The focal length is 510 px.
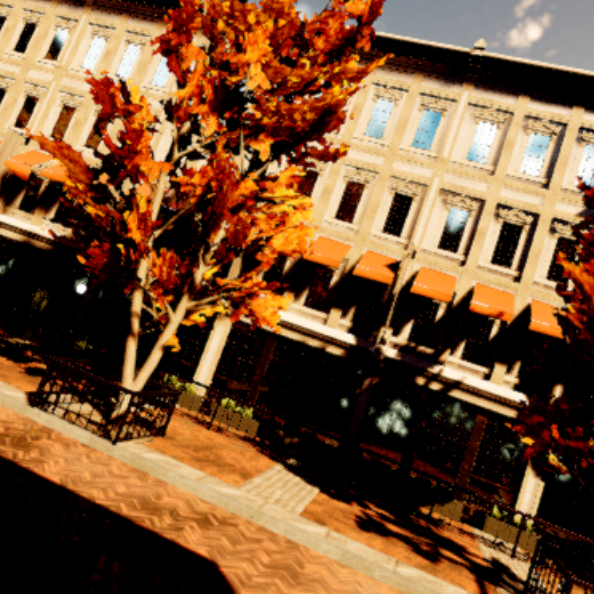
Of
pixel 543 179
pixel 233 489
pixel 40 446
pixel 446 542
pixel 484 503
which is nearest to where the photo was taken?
pixel 40 446

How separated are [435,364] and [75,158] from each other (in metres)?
10.7

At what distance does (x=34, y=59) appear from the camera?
20.2m

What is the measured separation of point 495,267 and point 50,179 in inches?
612

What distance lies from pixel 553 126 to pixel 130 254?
42.5 ft

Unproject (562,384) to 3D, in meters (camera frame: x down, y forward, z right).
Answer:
(2.39, 14.07, 7.38)

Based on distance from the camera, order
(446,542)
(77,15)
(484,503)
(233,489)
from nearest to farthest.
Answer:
(233,489), (446,542), (484,503), (77,15)

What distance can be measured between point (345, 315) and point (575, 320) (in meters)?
7.64

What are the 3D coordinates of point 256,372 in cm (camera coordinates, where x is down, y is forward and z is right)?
(235, 1612, -125)

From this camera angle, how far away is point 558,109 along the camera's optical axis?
15382 mm

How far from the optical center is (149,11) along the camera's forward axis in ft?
63.1

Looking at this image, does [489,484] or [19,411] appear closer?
[19,411]

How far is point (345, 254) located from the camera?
613 inches

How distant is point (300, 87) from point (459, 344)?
851cm

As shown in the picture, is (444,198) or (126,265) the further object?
(444,198)

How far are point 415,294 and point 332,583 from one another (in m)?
9.56

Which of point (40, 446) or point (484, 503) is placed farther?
point (484, 503)

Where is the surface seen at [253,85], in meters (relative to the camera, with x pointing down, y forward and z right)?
(-4.30, 10.22, -0.88)

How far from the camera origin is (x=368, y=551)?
8.92 meters

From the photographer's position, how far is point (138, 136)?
927 cm

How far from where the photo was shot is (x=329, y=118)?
10.7 meters

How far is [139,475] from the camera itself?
29.9ft

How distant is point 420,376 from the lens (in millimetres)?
14863
